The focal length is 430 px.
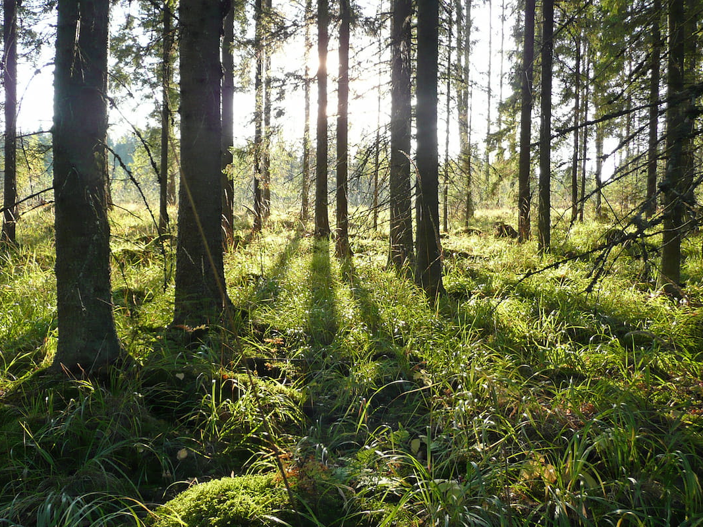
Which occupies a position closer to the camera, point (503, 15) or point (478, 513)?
point (478, 513)

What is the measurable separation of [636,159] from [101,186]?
142 inches

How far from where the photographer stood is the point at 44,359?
352 cm

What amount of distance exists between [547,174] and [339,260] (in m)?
5.37

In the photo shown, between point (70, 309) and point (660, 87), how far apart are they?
26.7 feet

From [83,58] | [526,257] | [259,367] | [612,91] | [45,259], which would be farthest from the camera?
[612,91]

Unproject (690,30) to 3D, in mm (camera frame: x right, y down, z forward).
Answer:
(4939, -3394, 6458)

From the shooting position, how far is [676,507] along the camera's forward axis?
2.04 m

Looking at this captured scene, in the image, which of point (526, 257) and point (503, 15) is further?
point (503, 15)

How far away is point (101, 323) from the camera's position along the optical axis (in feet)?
10.8

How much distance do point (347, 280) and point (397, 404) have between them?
10.1 feet

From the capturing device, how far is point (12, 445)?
2435 millimetres

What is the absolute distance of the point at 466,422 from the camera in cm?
281

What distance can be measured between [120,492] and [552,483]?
2191 millimetres

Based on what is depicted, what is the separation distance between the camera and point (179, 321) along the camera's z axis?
4.25 metres

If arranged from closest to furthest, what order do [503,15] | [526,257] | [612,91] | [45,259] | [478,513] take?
[478,513]
[45,259]
[526,257]
[612,91]
[503,15]

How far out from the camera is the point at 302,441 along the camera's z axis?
266 cm

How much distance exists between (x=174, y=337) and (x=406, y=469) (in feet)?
8.37

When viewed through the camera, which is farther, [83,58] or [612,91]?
[612,91]

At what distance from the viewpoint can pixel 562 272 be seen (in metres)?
7.29

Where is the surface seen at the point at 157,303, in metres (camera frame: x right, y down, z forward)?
(-2.13, 0.44, 4.70)

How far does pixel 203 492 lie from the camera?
2142 millimetres

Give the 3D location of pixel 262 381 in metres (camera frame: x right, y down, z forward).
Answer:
(-0.69, 0.91, 3.34)
